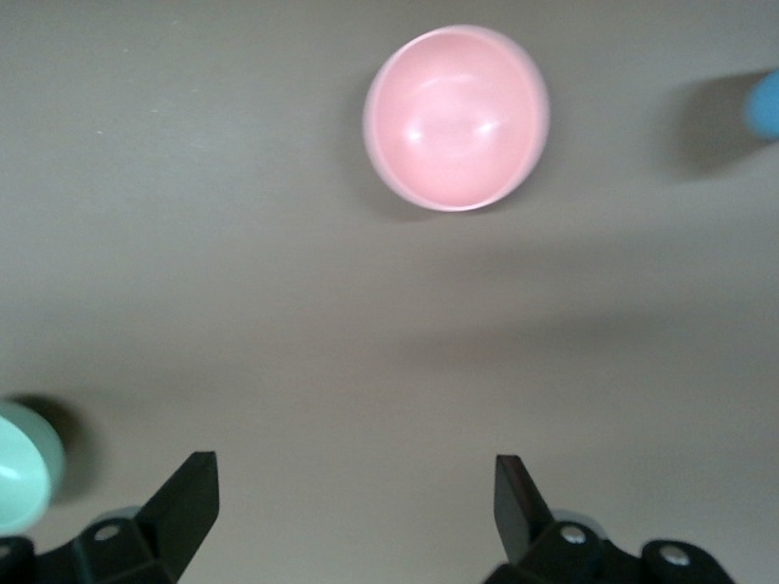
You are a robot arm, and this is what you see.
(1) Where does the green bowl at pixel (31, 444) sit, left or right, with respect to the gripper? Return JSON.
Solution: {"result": "left"}
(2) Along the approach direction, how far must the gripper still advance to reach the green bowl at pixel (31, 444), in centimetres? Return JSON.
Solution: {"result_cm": 27.1}
